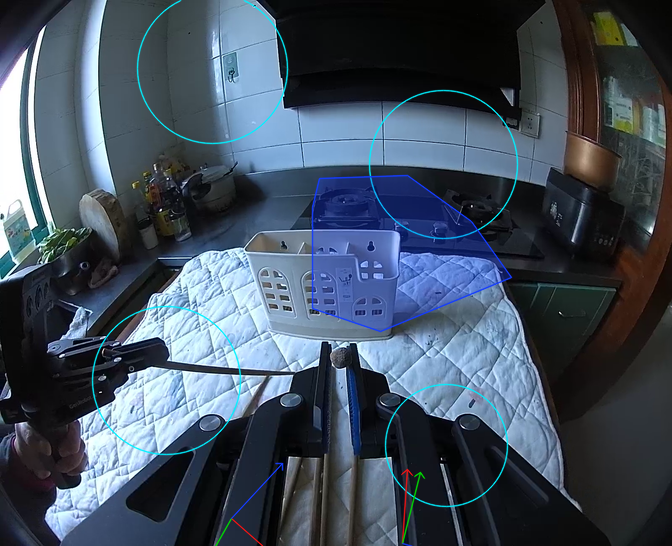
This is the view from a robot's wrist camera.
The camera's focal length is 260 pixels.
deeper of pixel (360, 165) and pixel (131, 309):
pixel (360, 165)
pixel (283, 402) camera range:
76 mm
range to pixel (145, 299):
662 mm
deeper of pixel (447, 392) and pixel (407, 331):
pixel (407, 331)
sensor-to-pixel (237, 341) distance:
380 mm
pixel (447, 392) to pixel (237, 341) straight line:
313 mm
